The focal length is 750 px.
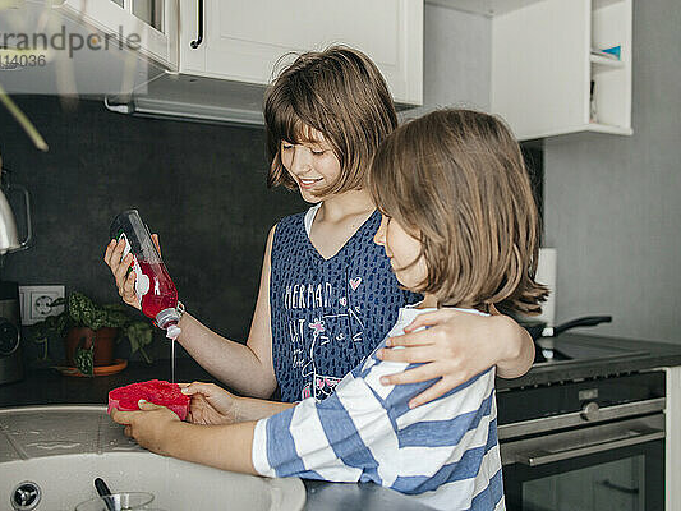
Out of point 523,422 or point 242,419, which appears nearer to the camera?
point 242,419

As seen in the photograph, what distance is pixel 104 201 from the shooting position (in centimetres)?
166

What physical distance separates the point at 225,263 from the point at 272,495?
3.97 ft

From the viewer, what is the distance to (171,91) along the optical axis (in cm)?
167

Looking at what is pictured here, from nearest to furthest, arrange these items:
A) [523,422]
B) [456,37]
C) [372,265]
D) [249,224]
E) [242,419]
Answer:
[242,419], [372,265], [523,422], [249,224], [456,37]

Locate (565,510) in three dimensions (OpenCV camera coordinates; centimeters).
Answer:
(50, 57, 168)

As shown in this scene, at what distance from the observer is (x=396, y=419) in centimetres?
70

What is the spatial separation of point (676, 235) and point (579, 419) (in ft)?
4.46

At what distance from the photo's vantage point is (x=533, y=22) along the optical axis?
218 cm

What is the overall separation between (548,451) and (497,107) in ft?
3.63

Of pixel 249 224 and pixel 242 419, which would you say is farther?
pixel 249 224

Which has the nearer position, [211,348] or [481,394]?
[481,394]

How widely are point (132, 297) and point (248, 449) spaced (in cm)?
49

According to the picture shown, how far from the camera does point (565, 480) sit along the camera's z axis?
5.49 feet

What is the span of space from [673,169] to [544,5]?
96 cm

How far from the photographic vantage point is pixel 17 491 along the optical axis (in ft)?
2.60

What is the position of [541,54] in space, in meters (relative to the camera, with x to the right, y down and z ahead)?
(0.57, -0.57, 2.15)

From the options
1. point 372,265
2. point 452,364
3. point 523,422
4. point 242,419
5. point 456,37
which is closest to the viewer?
point 452,364

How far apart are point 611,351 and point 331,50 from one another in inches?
44.6

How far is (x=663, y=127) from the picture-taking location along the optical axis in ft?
8.89

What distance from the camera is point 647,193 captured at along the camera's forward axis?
2.67m

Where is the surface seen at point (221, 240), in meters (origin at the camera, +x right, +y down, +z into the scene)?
(-0.29, -0.04, 1.83)

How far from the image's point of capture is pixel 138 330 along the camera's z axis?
1634mm
